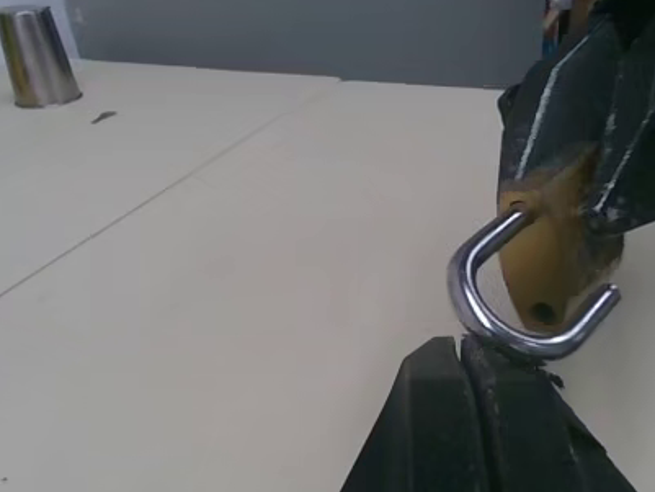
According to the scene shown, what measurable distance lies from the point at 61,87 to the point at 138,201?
241 millimetres

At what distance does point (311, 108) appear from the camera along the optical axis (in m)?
0.56

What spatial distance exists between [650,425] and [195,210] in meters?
0.28

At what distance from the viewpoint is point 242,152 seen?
47.7 centimetres

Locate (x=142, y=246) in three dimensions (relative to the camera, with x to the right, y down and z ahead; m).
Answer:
(-0.098, 0.001, 0.360)

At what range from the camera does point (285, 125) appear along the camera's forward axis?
0.53m

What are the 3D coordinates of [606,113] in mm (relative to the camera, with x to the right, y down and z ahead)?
(49, -24, 111)

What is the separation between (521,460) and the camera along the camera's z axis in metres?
0.06

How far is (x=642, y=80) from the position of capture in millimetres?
98

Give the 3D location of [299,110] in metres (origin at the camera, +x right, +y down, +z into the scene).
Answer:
(-0.022, -0.114, 0.561)

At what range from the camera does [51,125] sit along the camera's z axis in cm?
55.7

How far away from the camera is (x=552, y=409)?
0.07 m

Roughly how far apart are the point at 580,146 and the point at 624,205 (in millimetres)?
14

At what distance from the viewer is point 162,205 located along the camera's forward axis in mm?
402

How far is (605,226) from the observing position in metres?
0.09

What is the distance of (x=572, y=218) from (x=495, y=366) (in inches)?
1.12

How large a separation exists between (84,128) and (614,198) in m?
0.52

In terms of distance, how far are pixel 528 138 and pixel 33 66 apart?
1.819 feet
